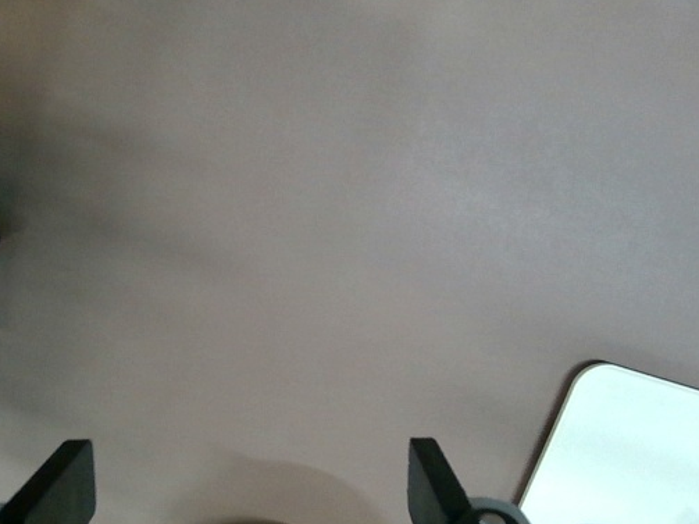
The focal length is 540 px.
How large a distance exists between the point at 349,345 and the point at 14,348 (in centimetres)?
34.2

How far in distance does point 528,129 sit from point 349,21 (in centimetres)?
19.3

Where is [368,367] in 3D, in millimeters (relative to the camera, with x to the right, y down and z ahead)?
(19, 106, 544)

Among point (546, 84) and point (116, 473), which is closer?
point (546, 84)

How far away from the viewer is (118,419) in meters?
0.544

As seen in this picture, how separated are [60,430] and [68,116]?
321 millimetres

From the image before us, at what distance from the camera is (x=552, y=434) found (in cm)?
55.7

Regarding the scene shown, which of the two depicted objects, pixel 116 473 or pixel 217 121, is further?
pixel 116 473

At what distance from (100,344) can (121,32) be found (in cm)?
30.1

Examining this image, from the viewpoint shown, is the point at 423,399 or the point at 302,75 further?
the point at 423,399

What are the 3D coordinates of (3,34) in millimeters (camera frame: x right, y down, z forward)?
(-319, -210, 472)

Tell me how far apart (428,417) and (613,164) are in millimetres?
302

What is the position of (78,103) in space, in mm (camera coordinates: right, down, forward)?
(-254, -149, 486)

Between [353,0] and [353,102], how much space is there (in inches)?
3.50

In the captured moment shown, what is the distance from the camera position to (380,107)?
50.0cm

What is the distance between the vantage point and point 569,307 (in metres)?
0.540

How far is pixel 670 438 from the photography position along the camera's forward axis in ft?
1.856

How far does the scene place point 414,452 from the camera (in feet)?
0.429

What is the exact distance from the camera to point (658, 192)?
525 mm

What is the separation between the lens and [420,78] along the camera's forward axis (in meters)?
0.497

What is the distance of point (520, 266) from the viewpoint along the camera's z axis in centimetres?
53.1
